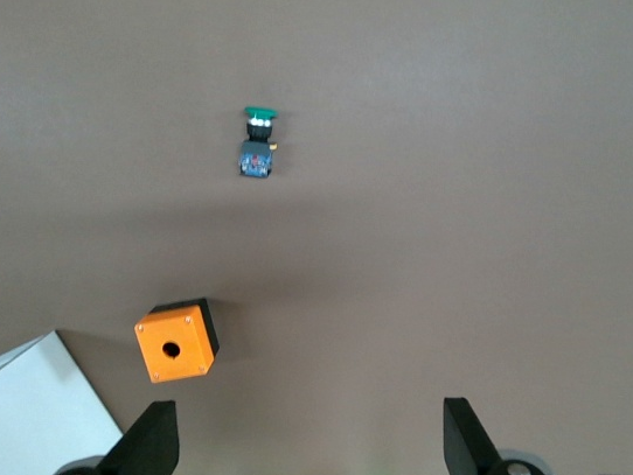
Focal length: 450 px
**Question:** teleop check: sideways distance from claw to the orange box at 178,340, in mm? Roughly is fine.
**Answer:** left: 180

**Question:** how much further does the gripper need to advance to be level with the orange box at 178,340
Use mm. Roughly is fine. Leave out the unit.
**Answer:** 369

